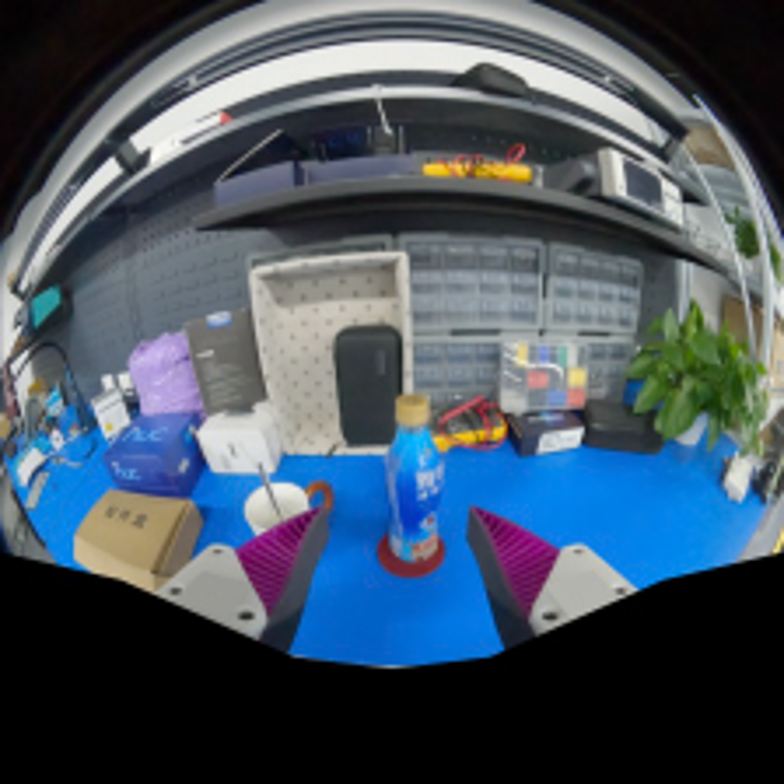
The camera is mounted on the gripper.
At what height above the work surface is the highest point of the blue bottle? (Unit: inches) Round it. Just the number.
9

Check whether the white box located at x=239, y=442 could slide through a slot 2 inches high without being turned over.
No.

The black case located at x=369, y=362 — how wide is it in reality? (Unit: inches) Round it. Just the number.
4

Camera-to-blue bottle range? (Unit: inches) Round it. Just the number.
11

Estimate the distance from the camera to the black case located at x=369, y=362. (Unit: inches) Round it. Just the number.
19

